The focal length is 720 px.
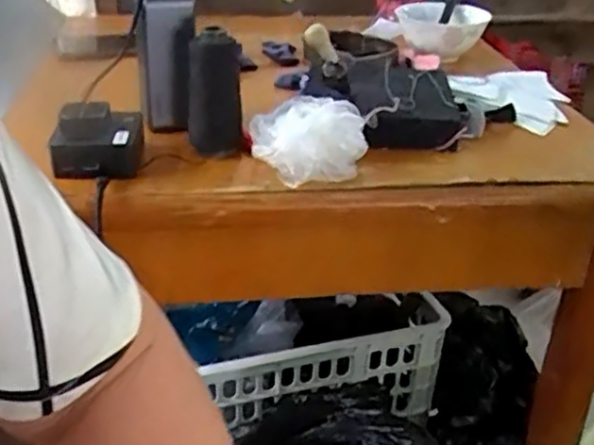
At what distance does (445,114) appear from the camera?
0.69 meters

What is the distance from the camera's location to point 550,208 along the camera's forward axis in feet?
2.06

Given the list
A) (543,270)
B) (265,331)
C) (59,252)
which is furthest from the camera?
(265,331)

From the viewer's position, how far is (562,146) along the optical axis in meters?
0.72

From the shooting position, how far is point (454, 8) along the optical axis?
3.255 ft

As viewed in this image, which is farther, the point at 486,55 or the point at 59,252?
the point at 486,55

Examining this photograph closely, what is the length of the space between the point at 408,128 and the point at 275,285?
19.4 cm

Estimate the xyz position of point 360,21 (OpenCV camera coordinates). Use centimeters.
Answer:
(10.0, -31.7, 112.9)

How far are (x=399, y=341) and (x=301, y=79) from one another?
0.37 meters

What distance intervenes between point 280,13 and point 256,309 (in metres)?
0.50

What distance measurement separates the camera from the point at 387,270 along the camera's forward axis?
0.67 metres

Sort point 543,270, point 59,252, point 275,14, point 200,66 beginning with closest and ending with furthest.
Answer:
point 59,252, point 200,66, point 543,270, point 275,14

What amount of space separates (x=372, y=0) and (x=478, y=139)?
0.51 m

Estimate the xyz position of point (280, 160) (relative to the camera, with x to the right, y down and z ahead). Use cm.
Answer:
(-1.4, -5.2, 60.5)

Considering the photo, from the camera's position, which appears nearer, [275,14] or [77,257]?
[77,257]

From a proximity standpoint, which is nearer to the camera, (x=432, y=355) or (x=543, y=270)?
(x=543, y=270)

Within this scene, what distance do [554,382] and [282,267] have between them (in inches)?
13.81

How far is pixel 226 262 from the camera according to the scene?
2.052ft

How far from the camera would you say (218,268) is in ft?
2.06

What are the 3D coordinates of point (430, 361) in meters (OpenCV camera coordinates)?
(0.184, 0.193, 0.992)

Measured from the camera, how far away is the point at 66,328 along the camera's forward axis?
311mm

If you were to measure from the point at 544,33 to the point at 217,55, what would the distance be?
87.4cm

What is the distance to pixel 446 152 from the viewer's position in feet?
2.19
